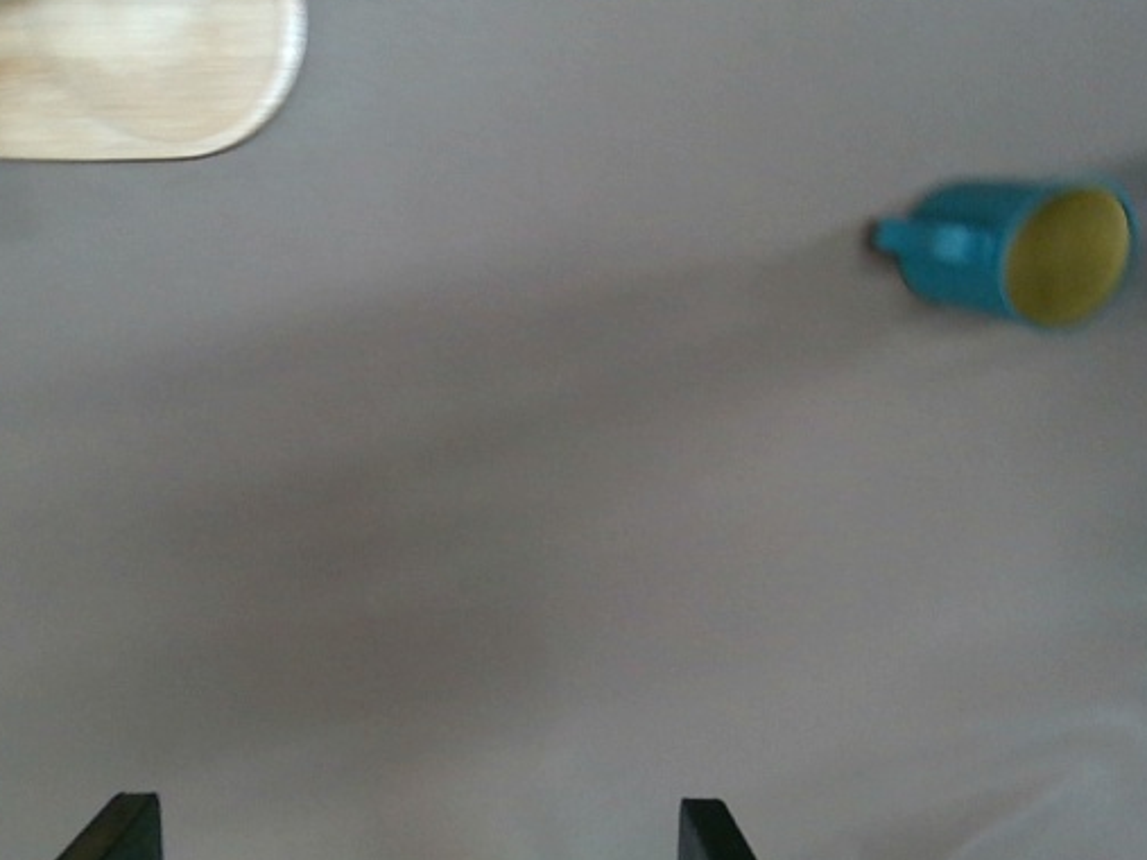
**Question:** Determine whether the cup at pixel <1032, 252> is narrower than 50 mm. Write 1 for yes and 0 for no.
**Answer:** 0

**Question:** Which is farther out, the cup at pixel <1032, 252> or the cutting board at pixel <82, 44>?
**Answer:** cup

